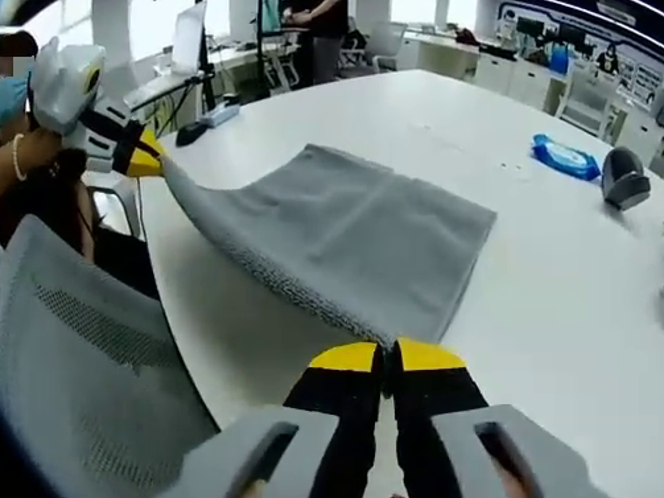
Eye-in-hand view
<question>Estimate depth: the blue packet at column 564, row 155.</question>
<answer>17.0 in</answer>
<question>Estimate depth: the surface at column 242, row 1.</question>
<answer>118.6 in</answer>
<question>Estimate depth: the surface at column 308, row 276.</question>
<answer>11.8 in</answer>
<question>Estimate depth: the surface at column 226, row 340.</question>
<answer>10.2 in</answer>
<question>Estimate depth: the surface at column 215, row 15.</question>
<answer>115.9 in</answer>
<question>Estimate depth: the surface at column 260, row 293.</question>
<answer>11.6 in</answer>
